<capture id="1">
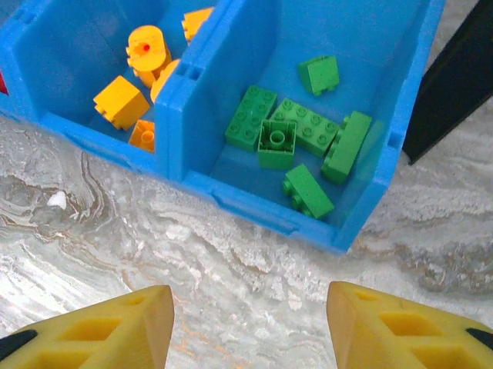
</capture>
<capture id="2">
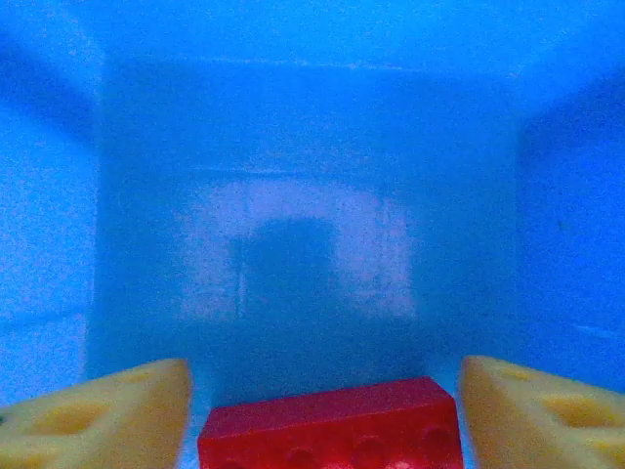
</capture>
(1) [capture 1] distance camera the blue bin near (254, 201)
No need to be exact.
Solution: 9 in
